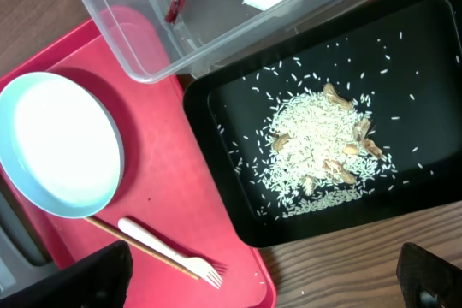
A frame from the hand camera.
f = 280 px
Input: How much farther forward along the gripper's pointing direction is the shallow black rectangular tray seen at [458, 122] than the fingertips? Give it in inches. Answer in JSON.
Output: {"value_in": 7.1}
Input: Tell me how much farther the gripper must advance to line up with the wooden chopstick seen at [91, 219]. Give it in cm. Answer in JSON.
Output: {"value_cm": 22.8}
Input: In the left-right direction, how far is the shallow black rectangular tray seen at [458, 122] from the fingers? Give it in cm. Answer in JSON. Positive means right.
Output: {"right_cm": 18.3}
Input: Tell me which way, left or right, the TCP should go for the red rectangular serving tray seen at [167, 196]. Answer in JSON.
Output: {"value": "left"}
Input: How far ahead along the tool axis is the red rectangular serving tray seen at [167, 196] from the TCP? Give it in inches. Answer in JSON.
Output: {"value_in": 8.7}
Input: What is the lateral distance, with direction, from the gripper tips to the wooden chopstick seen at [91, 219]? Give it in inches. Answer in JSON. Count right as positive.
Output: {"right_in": -9.3}
